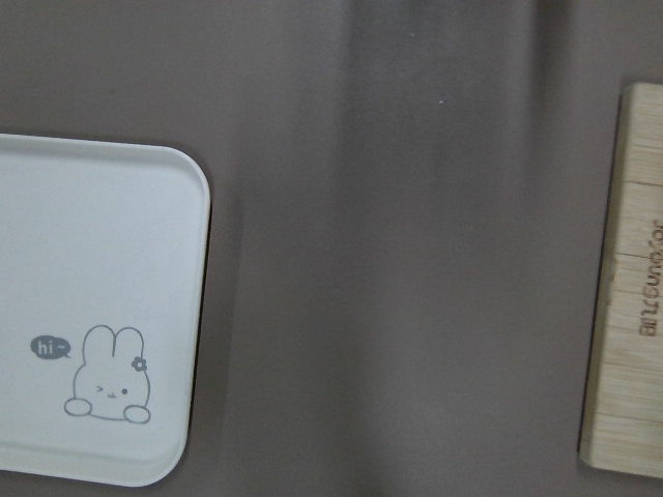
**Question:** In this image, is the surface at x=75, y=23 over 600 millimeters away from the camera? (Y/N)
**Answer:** N

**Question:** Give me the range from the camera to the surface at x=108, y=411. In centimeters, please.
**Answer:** 32.0 centimeters

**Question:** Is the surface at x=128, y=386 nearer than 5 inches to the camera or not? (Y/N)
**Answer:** N

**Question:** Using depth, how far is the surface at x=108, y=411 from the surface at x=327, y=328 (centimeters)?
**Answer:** 15.8 centimeters

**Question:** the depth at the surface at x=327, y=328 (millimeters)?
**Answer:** 313 millimeters

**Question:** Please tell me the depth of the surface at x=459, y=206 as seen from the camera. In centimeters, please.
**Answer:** 30.9 centimeters

